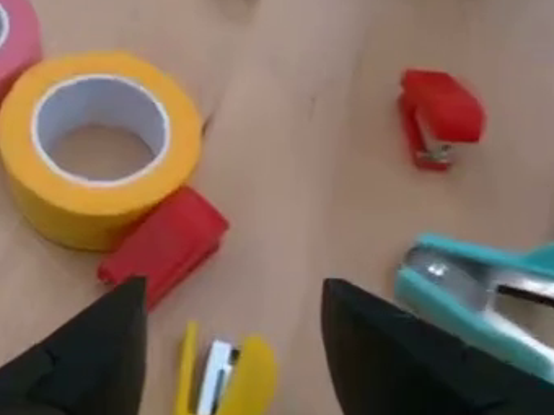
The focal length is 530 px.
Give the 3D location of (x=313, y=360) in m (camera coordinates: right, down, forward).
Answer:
(0.010, 0.045, 0.160)

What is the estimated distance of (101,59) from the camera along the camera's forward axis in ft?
0.540

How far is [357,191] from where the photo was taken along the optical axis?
19.7cm

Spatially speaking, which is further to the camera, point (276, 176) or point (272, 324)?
point (276, 176)

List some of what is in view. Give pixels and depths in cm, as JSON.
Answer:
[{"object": "red stapler", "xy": [165, 246], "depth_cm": 14.7}, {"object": "yellow tape", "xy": [98, 140], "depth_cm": 17.8}, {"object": "teal stapler remover", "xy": [460, 308], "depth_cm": 16.8}, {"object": "small yellow stapler", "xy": [217, 393], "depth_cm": 13.5}]

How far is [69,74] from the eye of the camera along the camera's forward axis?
15.8 cm

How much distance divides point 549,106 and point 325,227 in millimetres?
128

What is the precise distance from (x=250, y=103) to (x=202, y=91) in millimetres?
19

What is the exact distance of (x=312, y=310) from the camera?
6.64 inches

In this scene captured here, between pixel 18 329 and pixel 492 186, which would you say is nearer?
pixel 18 329

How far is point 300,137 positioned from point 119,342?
0.140 m

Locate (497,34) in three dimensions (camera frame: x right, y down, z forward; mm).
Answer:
(101, -80, 265)

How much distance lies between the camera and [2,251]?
0.149 metres

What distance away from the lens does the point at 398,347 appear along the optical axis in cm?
7.9

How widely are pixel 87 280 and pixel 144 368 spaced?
6.5 centimetres

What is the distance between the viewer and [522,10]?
0.280m

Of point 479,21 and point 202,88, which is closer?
point 202,88

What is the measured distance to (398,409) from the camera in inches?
3.11
